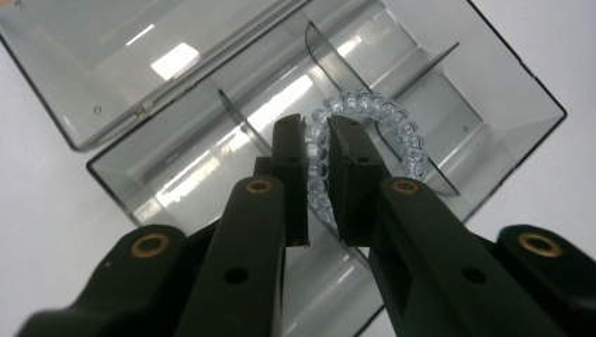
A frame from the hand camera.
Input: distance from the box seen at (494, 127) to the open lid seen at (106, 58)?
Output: About 23.3 cm.
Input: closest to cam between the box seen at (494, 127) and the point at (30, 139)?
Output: The point at (30, 139).
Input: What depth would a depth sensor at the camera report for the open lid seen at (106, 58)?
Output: About 16.3 cm.
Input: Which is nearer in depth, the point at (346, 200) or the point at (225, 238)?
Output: The point at (225, 238).
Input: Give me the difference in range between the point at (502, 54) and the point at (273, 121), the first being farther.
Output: About 2.9 cm.
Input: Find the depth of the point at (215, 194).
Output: About 16.3 cm.
